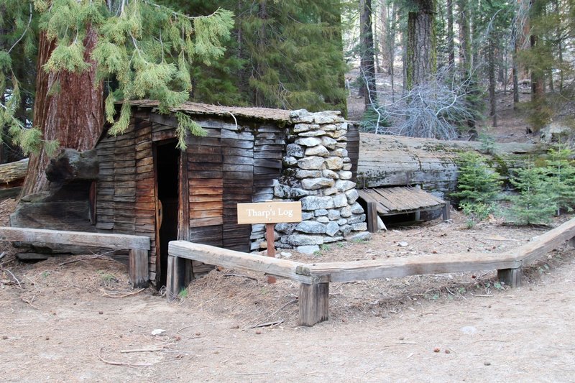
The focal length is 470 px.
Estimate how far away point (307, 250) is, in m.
7.477
